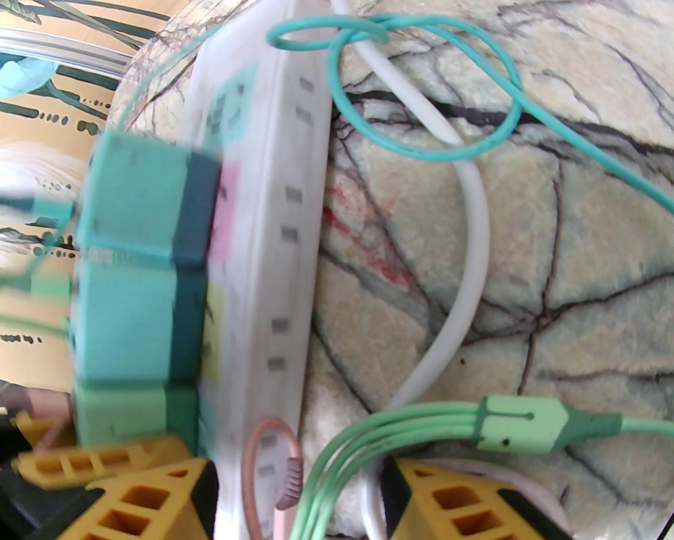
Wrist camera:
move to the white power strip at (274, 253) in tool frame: 0.4 inches left; 1.6 inches up; 1.6 inches forward
